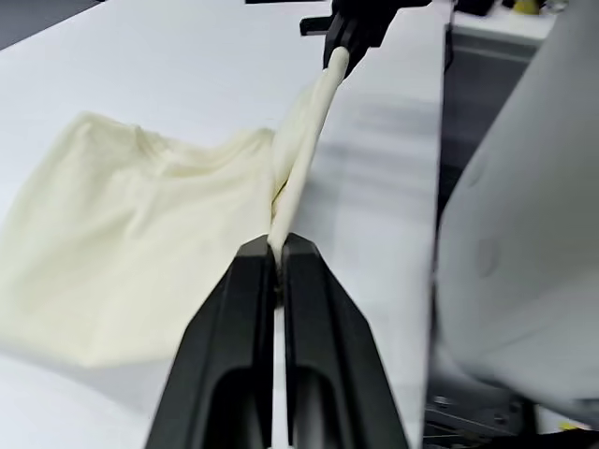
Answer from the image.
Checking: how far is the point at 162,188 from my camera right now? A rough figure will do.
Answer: About 27 centimeters
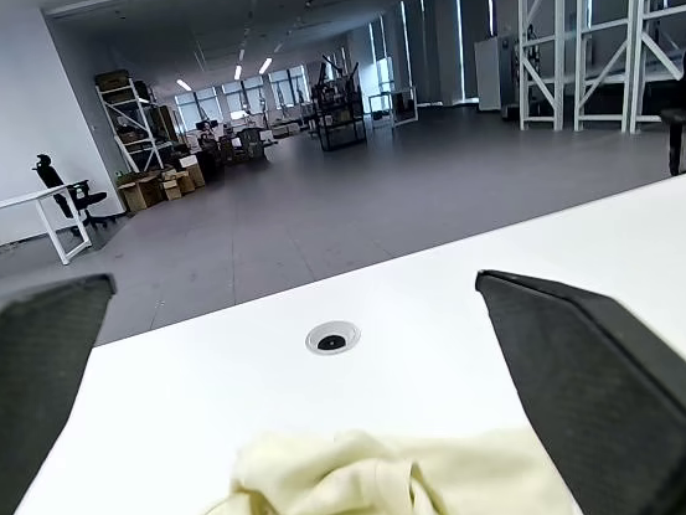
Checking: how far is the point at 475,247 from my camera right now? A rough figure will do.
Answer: About 58 centimeters
